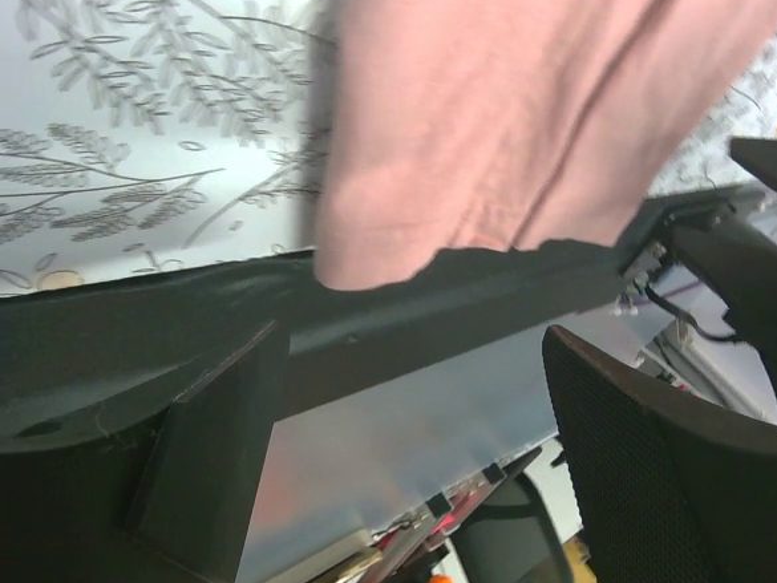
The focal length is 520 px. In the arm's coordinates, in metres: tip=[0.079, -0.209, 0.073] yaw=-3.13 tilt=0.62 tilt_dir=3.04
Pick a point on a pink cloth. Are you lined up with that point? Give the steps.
Pink cloth: pixel (521, 86)
Spot straight below the gripper: (335, 240)
Offset right in the image ~ 0.086 m
Offset up in the image ~ 0.016 m
Image right, in the arm's axes = (cos(yaw), sin(yaw)) = (cos(-3.13), sin(-3.13)) = (-1.000, -0.012)
Image up, in the arm's axes = (-sin(yaw), cos(yaw)) = (0.012, -1.000)
Move = offset right * image right + offset up * image up = 0.086 * (-1.000, -0.012) + 0.016 * (0.012, -1.000) = (-0.086, -0.017) m
Target = tip + move = (0.079, -0.209) + (-0.086, -0.017) = (-0.007, -0.226) m
Length of the move = sqrt((-0.086)**2 + (-0.017)**2) = 0.088 m
Lined up (within 0.02 m)? 0.088 >= 0.02, so no
